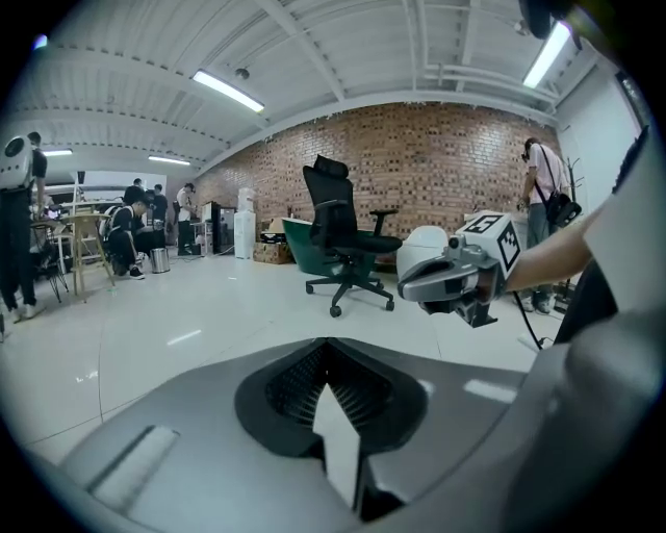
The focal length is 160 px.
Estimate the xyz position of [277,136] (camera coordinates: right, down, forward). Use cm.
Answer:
(-95.2, -239.4, 240.6)

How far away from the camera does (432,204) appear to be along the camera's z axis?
163.7 cm

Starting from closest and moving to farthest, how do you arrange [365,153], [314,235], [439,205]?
[314,235] → [439,205] → [365,153]

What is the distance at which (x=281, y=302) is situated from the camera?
1021mm

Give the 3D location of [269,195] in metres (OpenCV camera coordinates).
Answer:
(-1.090, -1.272, 2.672)

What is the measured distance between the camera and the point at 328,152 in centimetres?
207.2

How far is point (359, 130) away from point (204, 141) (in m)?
3.812

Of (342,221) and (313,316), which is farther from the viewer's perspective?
(342,221)

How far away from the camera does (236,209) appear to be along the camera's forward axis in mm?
3012

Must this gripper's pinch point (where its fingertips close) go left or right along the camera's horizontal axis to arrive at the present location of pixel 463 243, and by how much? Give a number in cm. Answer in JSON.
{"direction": "right", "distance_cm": 19.5}

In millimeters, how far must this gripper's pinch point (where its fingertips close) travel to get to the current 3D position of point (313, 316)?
793

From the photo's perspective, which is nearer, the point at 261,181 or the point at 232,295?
the point at 232,295

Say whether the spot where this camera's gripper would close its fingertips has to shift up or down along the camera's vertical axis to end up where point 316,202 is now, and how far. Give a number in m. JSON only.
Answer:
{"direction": "up", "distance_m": 0.499}

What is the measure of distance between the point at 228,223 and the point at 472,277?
3.677 metres

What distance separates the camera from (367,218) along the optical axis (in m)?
2.011

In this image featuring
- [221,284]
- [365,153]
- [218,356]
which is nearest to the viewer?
[218,356]

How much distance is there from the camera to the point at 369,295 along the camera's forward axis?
47.64 inches

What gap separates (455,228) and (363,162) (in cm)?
144.9

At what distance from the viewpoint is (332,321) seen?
0.826 m

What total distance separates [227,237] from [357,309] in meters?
3.154

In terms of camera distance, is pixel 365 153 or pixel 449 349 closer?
pixel 449 349

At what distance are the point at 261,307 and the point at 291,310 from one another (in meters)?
0.199

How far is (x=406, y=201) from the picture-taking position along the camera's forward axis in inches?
69.53

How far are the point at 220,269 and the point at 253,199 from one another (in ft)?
4.925

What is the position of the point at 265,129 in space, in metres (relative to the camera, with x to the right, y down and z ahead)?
(-1.261, -2.734, 2.491)

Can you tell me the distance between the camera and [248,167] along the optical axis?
2.820 metres

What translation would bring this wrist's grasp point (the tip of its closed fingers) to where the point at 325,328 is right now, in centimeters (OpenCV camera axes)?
(-2.2, 26.9, 63.9)
